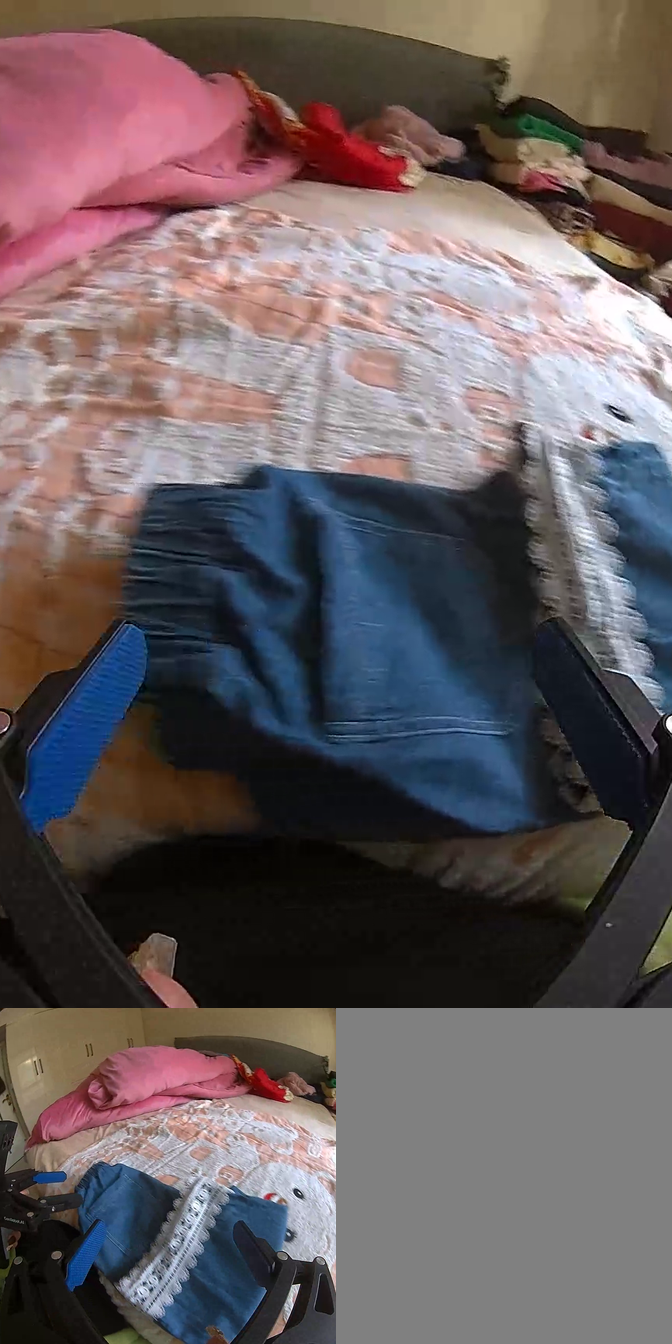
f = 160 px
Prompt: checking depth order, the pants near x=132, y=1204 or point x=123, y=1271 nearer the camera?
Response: point x=123, y=1271

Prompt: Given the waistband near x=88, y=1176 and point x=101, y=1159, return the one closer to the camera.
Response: waistband near x=88, y=1176

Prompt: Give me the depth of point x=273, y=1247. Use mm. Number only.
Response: 156

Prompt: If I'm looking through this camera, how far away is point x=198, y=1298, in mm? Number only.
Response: 148

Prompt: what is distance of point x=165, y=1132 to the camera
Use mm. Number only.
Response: 434

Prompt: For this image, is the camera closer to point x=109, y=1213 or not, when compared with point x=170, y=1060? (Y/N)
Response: Y

